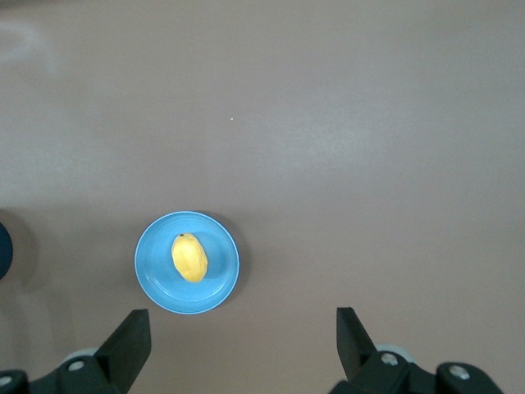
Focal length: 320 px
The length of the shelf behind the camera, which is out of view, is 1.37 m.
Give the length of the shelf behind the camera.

The shelf behind the camera is 1.37 m long.

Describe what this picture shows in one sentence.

A yellow, rounded object sits in a round blue dish on a plain greyish surface, with dark gripper parts at the bottom and a dark blue object partly visible at the left edge.

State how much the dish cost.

I can't tell what the dish cost from a photo.

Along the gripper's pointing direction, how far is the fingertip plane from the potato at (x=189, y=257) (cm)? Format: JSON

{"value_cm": 38}

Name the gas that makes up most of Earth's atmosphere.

Nitrogen makes up most of Earth's atmosphere.

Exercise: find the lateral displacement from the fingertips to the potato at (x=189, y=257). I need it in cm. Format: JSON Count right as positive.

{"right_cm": -11}

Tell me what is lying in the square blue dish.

The blue dish is round, not square, and a yellow, rounded object is lying in it.

